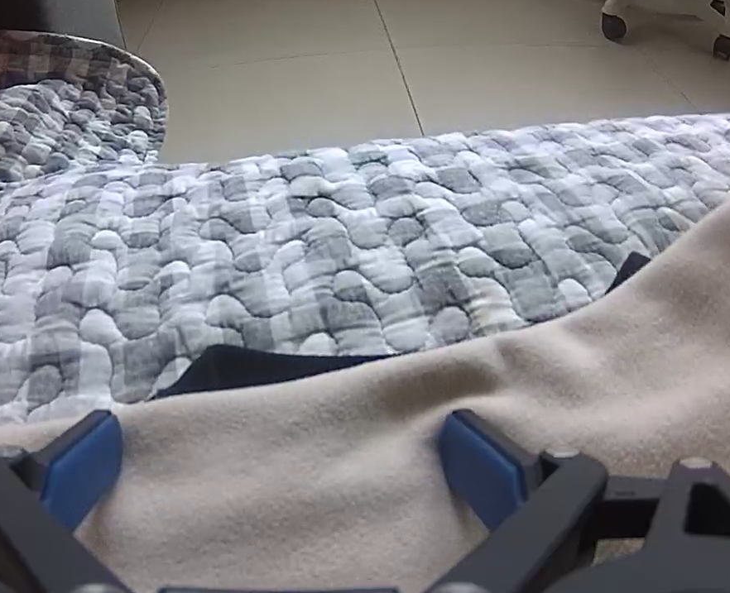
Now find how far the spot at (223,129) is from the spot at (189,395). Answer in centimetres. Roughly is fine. 100 cm.
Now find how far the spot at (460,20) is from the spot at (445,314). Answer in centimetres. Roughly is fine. 137 cm.
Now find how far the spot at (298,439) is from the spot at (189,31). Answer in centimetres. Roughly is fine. 149 cm.
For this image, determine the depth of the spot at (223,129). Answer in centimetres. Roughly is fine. 108 cm.
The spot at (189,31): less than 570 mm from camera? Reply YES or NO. NO.
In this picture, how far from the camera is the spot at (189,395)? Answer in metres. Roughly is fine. 0.16 m.
